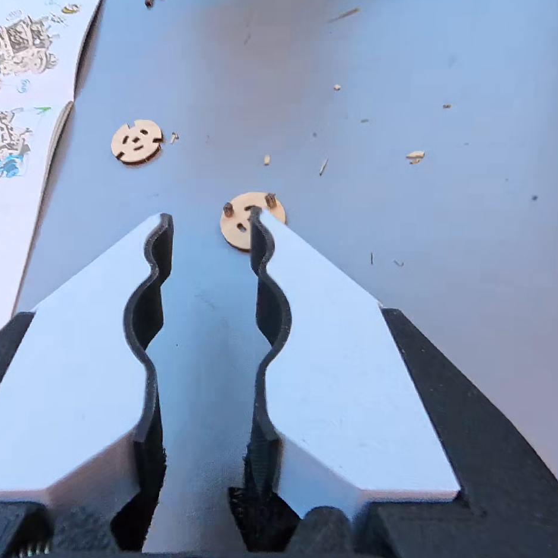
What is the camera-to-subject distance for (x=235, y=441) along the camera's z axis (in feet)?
0.514

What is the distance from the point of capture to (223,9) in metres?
0.245

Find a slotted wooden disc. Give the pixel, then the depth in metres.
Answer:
[136, 142], 0.212 metres

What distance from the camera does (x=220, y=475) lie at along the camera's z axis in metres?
0.153

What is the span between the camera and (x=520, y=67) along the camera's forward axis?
0.209 meters

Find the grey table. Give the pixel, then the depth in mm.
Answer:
(509,244), 177 mm

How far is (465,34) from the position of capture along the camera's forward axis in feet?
0.721

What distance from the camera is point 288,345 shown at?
8.8cm

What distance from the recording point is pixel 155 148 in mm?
207
